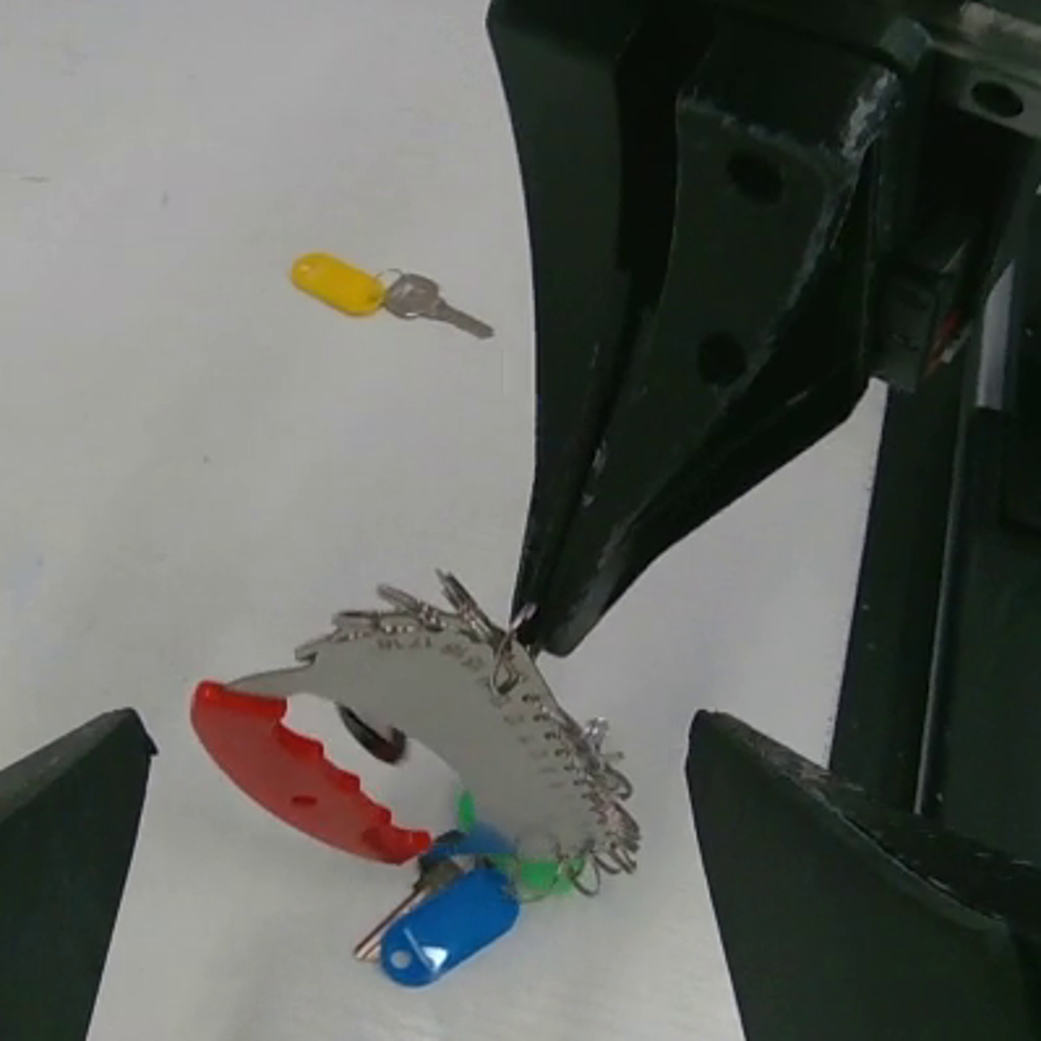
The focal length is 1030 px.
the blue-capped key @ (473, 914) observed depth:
31.5cm.
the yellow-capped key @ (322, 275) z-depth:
46.5cm.
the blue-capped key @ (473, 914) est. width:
2.2cm.
